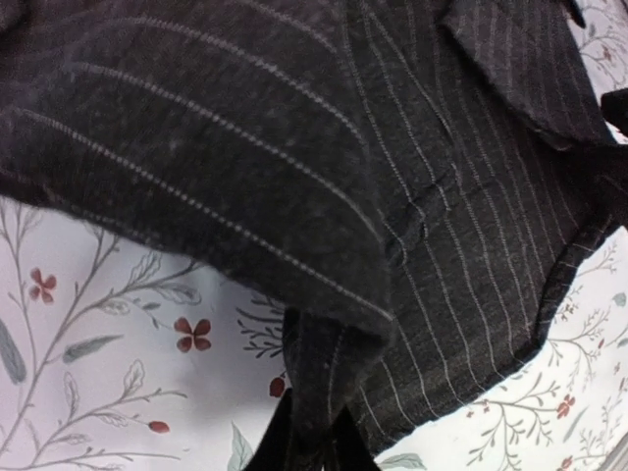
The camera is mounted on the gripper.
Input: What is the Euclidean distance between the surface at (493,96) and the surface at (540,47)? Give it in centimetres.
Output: 4.3 cm
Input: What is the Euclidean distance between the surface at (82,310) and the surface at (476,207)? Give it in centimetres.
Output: 15.7 cm
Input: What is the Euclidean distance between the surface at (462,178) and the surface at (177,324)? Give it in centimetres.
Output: 12.1 cm
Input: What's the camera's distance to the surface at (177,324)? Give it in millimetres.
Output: 107 mm
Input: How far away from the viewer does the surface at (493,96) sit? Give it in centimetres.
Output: 12.6 cm
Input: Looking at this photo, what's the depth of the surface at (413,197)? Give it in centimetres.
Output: 11.9 cm
